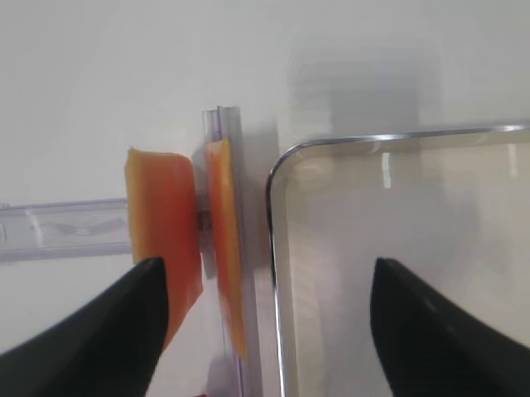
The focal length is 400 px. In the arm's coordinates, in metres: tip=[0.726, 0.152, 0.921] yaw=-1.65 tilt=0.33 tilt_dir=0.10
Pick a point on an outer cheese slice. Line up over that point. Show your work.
Outer cheese slice: at (161, 223)
Spot straight below the gripper: (278, 214)
Offset right in the picture ≈ -0.049 m
Offset up in the picture ≈ 0.006 m (measured parallel to the ground, though from here the point appears below the landing spot)
Picture right, in the arm's axes = (cos(yaw), sin(yaw)) = (cos(-1.65), sin(-1.65)) = (-0.079, -0.997)
Picture up, in the arm's axes = (-sin(yaw), cos(yaw)) = (0.997, -0.079)
Move = offset right × picture right + offset up × picture up = -0.049 × (-0.079, -0.997) + 0.006 × (0.997, -0.079) = (0.010, 0.048) m
Goal = tip + move = (0.726, 0.152) + (0.010, 0.048) = (0.736, 0.200) m
Length of the move = √(0.010² + 0.048²) = 0.049 m
Lined up to begin with (within 0.02 m)? 0.049 ≥ 0.02, so no
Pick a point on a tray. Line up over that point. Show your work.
Tray: at (397, 249)
Spot straight below the gripper: (278, 214)
Offset right in the picture ≈ 0.072 m
Offset up in the picture ≈ -0.021 m
Picture right, in the arm's axes = (cos(yaw), sin(yaw)) = (cos(-1.65), sin(-1.65)) = (-0.079, -0.997)
Picture up, in the arm's axes = (-sin(yaw), cos(yaw)) = (0.997, -0.079)
Move = offset right × picture right + offset up × picture up = 0.072 × (-0.079, -0.997) + (-0.021) × (0.997, -0.079) = (-0.027, -0.070) m
Goal = tip + move = (0.726, 0.152) + (-0.027, -0.070) = (0.699, 0.082) m
Length of the move = √((-0.027)² + (-0.070)²) = 0.075 m
Lined up to begin with (within 0.02 m)? 0.075 ≥ 0.02, so no
